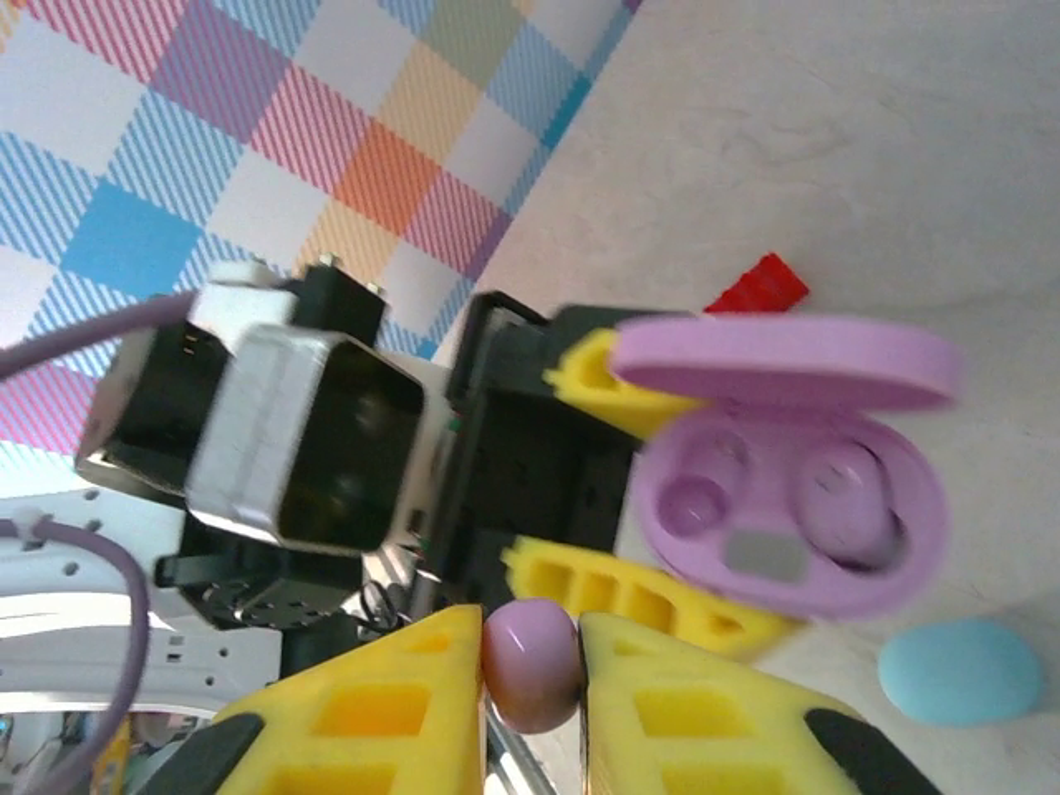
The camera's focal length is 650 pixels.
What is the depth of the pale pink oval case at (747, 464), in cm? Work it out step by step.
Actual size ≈ 5.6 cm
Edges: (639, 462), (932, 469)
Apparent size = √((932 − 639)² + (469 − 462)²) = 293 px
Distance = focal length × actual size / apparent size = 650 × 5.6 / 293 = 12.4 cm
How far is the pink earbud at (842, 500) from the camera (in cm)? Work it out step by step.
Actual size ≈ 2.2 cm
Edges: (828, 446), (859, 566)
Apparent size = √((859 − 828)² + (566 − 446)²) = 124 px
Distance = focal length × actual size / apparent size = 650 × 2.2 / 124 = 11.5 cm
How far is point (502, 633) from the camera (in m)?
0.085
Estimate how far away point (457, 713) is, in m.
0.064
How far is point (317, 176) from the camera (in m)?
0.636
